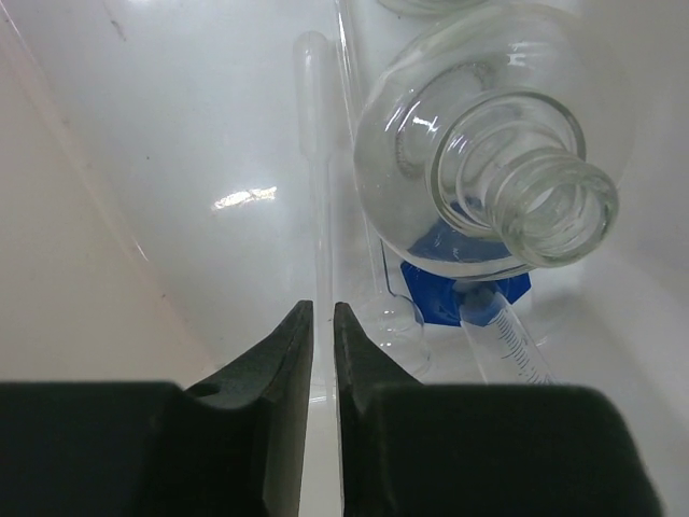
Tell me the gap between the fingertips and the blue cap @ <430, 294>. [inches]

2.3 inches.

